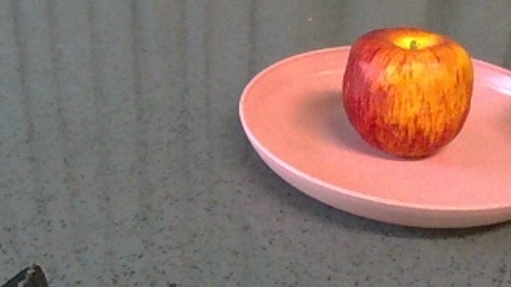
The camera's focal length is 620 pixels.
Quick one: is the apple under 4 centimetres wide? no
Looking at this photo, what's the depth of the apple? Reply in plain English. The apple sits 31.7 centimetres from the camera.
